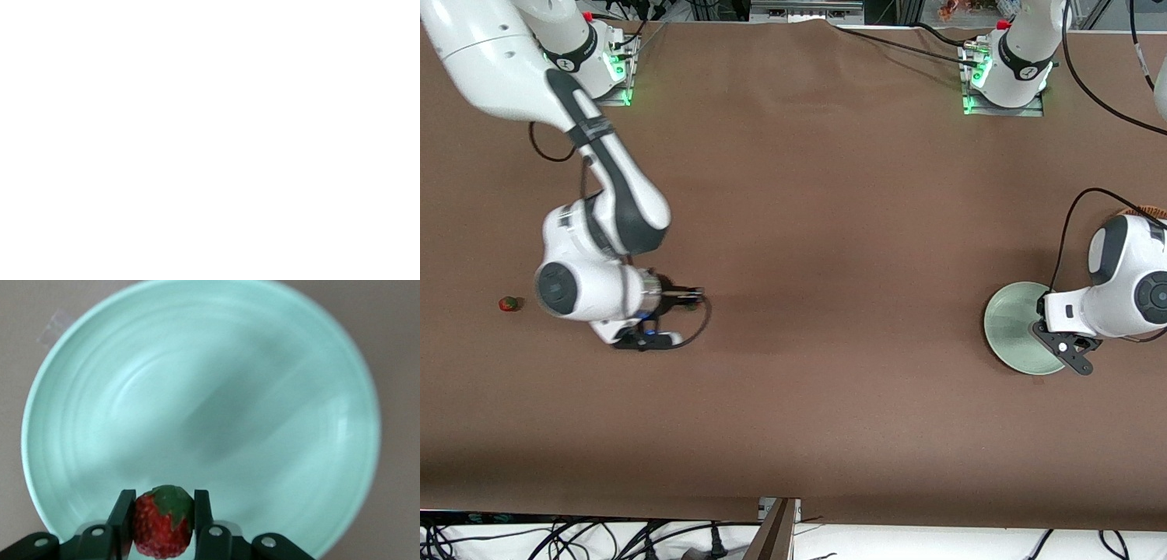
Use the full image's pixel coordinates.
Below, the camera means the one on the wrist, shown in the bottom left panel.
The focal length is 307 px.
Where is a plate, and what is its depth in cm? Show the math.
Pixel: (204, 389)
Opposite edges: (28, 397), (380, 422)
Size in pixels = √((380 - 28)² + (422 - 397)²) = 353 px
Physical size ≈ 19.2 cm
Distance = focal length · physical size / size in pixels = 307 · 19.2 / 353 = 16.7 cm
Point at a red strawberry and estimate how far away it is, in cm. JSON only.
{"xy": [162, 526], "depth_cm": 12.9}
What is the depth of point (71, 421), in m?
0.177
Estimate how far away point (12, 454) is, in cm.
19.2
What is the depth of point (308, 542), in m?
0.192
